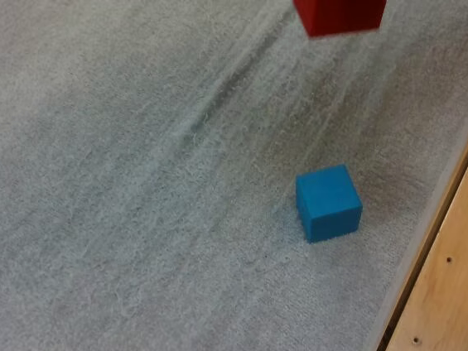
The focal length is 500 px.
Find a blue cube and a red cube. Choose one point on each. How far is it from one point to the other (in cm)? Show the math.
Blue cube: pixel (328, 202), depth ≈ 37.3 cm
Red cube: pixel (325, 16), depth ≈ 26.4 cm
Gap across the image ≈ 9.7 cm
Depth gap = 37.3 - 26.4 = 10.9 cm
Total distance = sqrt(gap across the image^2 + depth gap^2) = sqrt(9.7^2 + 10.9^2) = 14.6 cm
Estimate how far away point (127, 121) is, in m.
0.475
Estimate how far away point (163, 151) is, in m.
0.454
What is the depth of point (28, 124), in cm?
48.3
